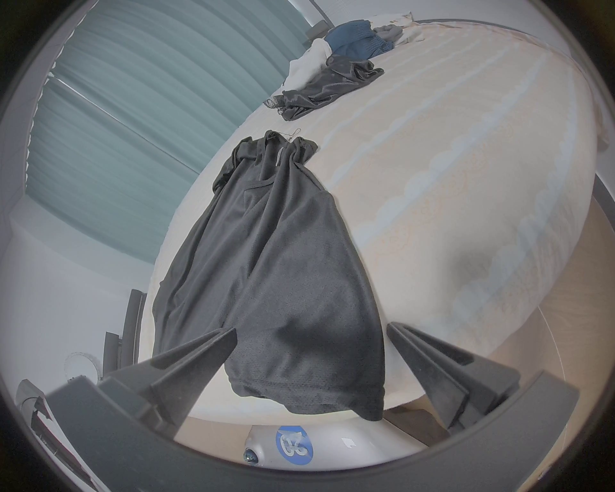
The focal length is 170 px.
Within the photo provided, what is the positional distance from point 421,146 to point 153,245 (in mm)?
2693

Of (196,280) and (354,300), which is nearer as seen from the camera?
(354,300)

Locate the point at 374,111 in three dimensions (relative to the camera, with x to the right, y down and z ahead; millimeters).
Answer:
(87, -172, 166)

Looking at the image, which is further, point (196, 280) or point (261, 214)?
point (196, 280)

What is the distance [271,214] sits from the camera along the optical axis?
0.18 metres

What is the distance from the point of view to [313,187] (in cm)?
16.5

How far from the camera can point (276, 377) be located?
0.10 metres

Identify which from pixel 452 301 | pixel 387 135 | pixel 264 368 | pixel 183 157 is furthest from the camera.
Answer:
pixel 183 157

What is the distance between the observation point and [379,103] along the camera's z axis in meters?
0.17

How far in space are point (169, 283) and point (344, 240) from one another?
49.7 centimetres

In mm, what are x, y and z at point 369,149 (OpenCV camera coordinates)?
(62, -96, 145)

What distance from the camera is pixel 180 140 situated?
1.11 meters

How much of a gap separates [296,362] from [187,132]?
1807 millimetres

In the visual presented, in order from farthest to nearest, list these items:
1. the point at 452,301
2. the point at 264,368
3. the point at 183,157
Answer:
the point at 183,157, the point at 264,368, the point at 452,301

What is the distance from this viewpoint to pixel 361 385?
0.07 metres

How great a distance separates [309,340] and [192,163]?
1851mm

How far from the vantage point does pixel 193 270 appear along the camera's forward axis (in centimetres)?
28.8

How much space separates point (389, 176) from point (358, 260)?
7.5 centimetres

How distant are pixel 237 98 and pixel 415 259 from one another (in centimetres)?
171.1

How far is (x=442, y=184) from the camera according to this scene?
91mm

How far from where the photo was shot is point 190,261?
324 millimetres

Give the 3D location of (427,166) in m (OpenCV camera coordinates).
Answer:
(0.092, -0.062, 0.102)

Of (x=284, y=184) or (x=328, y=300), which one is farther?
(x=284, y=184)
